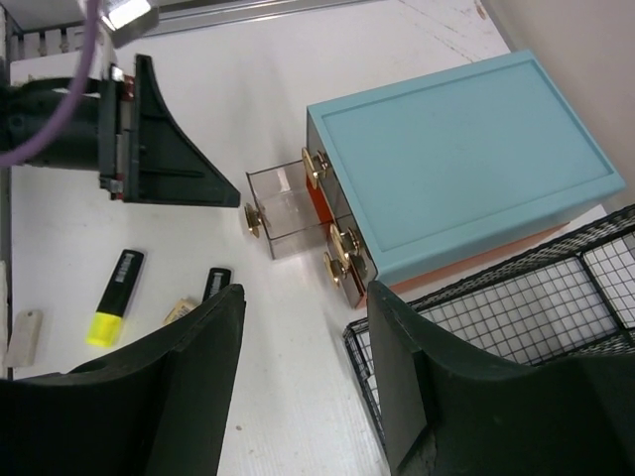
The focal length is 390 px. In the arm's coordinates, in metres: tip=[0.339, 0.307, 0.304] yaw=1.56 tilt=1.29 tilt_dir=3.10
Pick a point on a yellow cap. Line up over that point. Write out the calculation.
Yellow cap: at (106, 324)
Spot straight below the gripper: (294, 368)
Error right in the picture: about -0.192 m
Error up in the picture: about 0.042 m
Picture right, in the arm's axes = (cos(yaw), sin(yaw)) = (cos(1.56), sin(1.56)) = (0.011, 1.000)
Picture up, in the arm's axes = (-sin(yaw), cos(yaw)) = (-1.000, 0.011)
Move = error right * picture right + error up * picture up = -0.192 * (0.011, 1.000) + 0.042 * (-1.000, 0.011) = (-0.044, -0.192) m
Goal = tip + move = (0.339, 0.307) + (-0.044, -0.192) = (0.295, 0.115) m
Length of the move = sqrt((-0.044)^2 + (-0.192)^2) = 0.197 m
Lined up before moving (within 0.02 m)? 0.197 >= 0.02, so no
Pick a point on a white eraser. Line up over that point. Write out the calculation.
White eraser: at (21, 354)
Spot straight below the gripper: (294, 368)
Error right in the picture: about -0.272 m
Error up in the picture: about 0.013 m
Picture right, in the arm's axes = (cos(yaw), sin(yaw)) = (cos(1.56), sin(1.56)) = (0.011, 1.000)
Picture up, in the arm's axes = (-sin(yaw), cos(yaw)) = (-1.000, 0.011)
Move = error right * picture right + error up * picture up = -0.272 * (0.011, 1.000) + 0.013 * (-1.000, 0.011) = (-0.016, -0.272) m
Goal = tip + move = (0.339, 0.307) + (-0.016, -0.272) = (0.323, 0.035) m
Length of the move = sqrt((-0.016)^2 + (-0.272)^2) = 0.272 m
Lined up before moving (within 0.02 m)? 0.272 >= 0.02, so no
